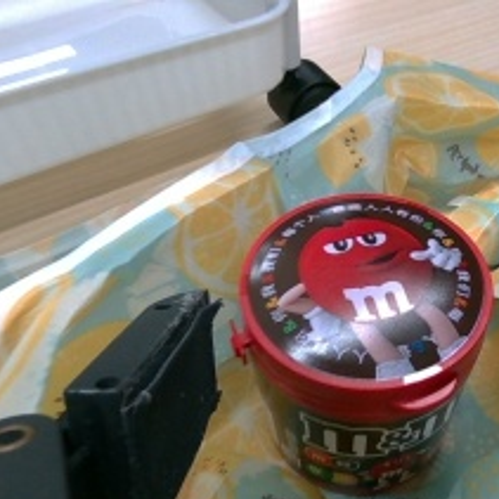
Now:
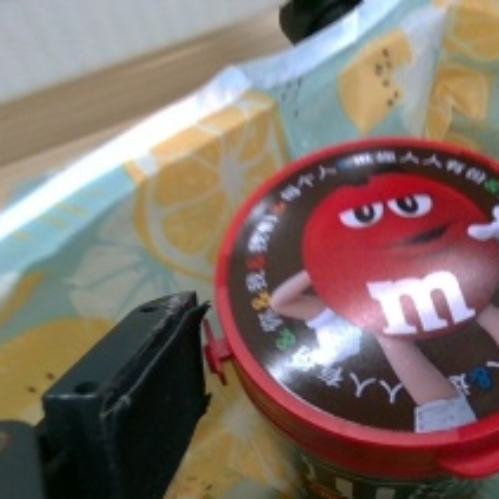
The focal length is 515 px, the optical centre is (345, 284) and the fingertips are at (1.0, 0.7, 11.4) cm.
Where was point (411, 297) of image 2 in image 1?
[372, 297]
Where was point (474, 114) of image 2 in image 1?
[426, 173]
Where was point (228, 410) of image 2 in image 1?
[234, 408]
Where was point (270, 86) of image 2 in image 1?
[267, 155]
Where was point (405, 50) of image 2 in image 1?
[366, 128]
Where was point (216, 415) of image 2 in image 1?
[225, 412]
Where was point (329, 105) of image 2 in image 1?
[311, 168]
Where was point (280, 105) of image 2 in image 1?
[274, 168]
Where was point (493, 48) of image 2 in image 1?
[434, 124]
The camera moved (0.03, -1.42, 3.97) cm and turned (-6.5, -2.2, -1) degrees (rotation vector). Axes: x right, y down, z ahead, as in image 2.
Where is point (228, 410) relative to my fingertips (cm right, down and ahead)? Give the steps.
Match in image 1: (234, 408)
Lens distortion: small
Corrected for the turn = (234, 408) rotated by (6.5, 2.2, 1) degrees = (255, 345)
Shift in y = 345 - 410 = -65 px
Pixels from centre = 345 - 284 = 61 px
Depth = (focal length * move down - pixels from centre * move ahead) / shift = (515 * (-1.42) - 61 * 3.97) / (-65) = (-731.3 - 242.17) / (-65) = -973.47 / (-65) = 15.0 cm
Right of the camera = (x - centre x) * depth / focal length = (228 - 345) * 15.0 / 515 = -3.4 cm
Down from the camera = (y - centre y) * depth / focal length = (410 - 284) * 15.0 / 515 = 3.7 cm
Offset = (right, down, depth) - fingertips = (-3.4, 3.7, 15.0) - (1.0, 0.7, 11.4) = (-4.4, 3.0, 3.6) cm
Would the fingertips close on that exact spot? no
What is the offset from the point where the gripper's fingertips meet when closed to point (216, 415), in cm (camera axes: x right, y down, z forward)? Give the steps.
Match in image 1: (225, 412)
Lens distortion: small
Corrected for the turn = (225, 412) rotated by (6.5, 2.2, 1) degrees = (246, 349)
Shift in y = 349 - 415 = -66 px
Pixels from centre = 349 - 284 = 65 px
Depth = (focal length * move down - pixels from centre * move ahead) / shift = (515 * (-1.42) - 65 * 3.97) / (-66) = (-731.3 - 258.05) / (-66) = -989.35 / (-66) = 15.0 cm
Right of the camera = (x - centre x) * depth / focal length = (216 - 345) * 15.0 / 515 = -3.8 cm
Down from the camera = (y - centre y) * depth / focal length = (415 - 284) * 15.0 / 515 = 3.8 cm
Offset = (right, down, depth) - fingertips = (-3.8, 3.8, 15.0) - (1.0, 0.7, 11.4) = (-4.8, 3.1, 3.6) cm
Would the fingertips close on that exact spot? no
